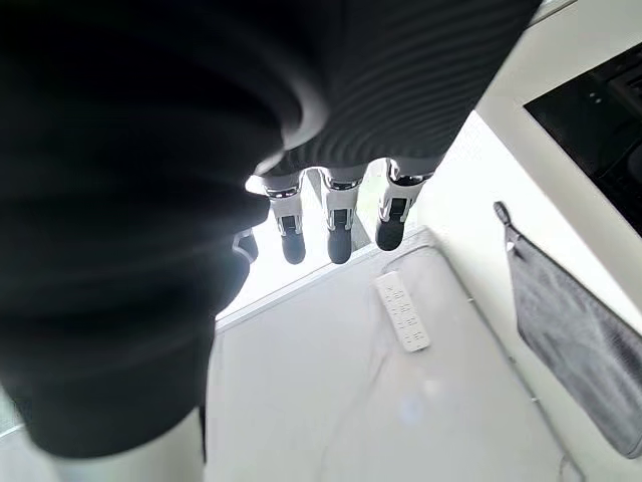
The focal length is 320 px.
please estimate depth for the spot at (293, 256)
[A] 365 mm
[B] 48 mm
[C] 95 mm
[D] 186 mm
D
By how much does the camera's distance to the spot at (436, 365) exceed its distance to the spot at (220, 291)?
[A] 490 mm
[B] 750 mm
B
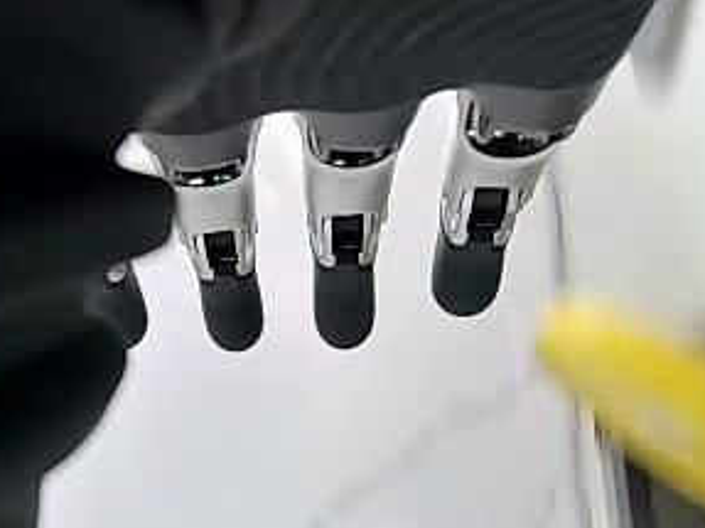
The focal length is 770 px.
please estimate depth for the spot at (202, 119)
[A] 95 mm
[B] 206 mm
A
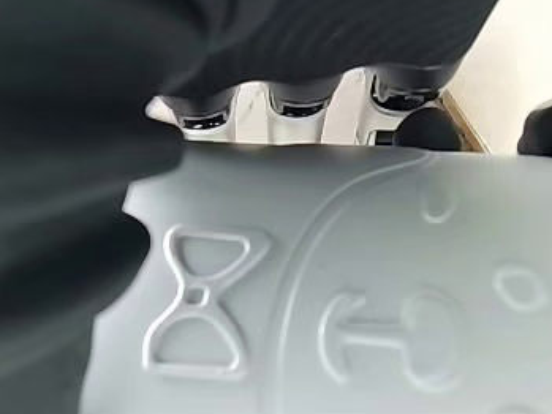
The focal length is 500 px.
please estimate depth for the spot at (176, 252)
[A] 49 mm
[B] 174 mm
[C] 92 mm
C
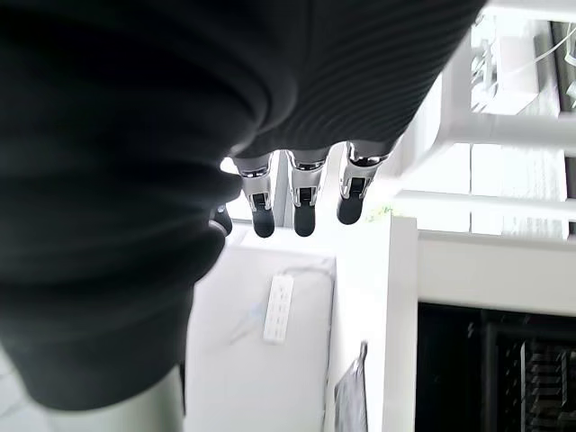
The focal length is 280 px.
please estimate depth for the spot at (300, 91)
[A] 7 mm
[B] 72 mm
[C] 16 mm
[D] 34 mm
B
